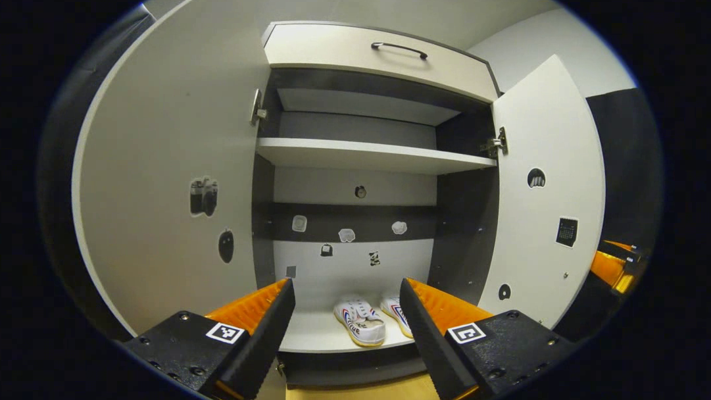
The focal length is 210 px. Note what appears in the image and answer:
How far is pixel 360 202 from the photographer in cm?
56.1

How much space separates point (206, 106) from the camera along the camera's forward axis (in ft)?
0.388

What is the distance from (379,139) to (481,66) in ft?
1.210

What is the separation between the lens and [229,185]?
7.32 inches

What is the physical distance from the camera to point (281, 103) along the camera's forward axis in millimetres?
436

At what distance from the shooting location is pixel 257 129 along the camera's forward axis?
0.266m

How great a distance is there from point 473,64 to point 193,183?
574mm

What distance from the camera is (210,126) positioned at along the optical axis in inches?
5.17

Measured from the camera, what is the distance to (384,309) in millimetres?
443

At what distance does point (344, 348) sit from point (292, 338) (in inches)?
4.35

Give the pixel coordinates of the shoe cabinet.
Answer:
(362,166)

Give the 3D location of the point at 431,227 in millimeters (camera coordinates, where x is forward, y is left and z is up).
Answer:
(610, -231, -96)

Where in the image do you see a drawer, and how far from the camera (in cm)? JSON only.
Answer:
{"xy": [375, 58], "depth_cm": 29.4}

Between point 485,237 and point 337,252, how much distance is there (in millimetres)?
379

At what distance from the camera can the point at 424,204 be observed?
60.4 centimetres

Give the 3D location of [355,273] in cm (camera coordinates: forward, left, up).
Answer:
(57.1, -0.1, -23.9)

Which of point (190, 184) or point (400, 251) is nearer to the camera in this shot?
point (190, 184)

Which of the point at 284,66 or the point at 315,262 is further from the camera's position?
the point at 315,262

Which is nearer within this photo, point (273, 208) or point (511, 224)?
point (511, 224)
